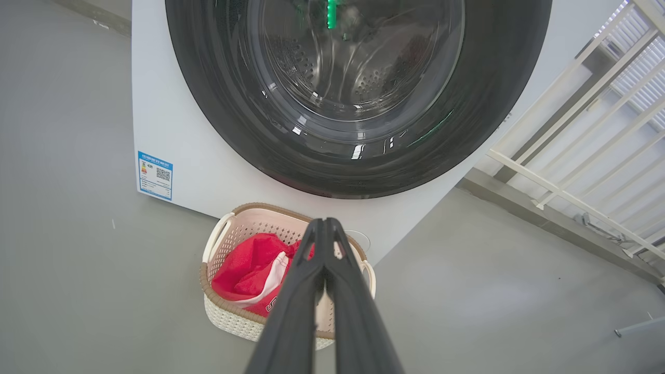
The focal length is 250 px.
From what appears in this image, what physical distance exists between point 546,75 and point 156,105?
0.631 metres

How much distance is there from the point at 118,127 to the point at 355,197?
2.164 ft

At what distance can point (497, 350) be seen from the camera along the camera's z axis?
79.6 centimetres

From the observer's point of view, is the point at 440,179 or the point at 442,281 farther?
the point at 442,281

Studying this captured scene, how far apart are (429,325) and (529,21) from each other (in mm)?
727

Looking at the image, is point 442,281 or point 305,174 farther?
point 442,281

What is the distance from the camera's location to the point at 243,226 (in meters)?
0.516

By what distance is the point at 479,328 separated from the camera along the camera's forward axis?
82.3cm

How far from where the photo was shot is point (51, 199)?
0.458m

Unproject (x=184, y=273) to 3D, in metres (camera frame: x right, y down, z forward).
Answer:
(-0.294, 0.149, 0.496)

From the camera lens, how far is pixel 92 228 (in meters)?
0.466

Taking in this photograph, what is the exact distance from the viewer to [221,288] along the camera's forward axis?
43.7cm

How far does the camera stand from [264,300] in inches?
16.63

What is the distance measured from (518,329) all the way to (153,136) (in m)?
1.291

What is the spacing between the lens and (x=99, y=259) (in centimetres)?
43.8

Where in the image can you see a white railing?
[586,135]

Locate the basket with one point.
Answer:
[217, 307]

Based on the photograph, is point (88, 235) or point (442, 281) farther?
point (442, 281)

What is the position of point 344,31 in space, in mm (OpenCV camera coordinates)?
(18, -273, 408)
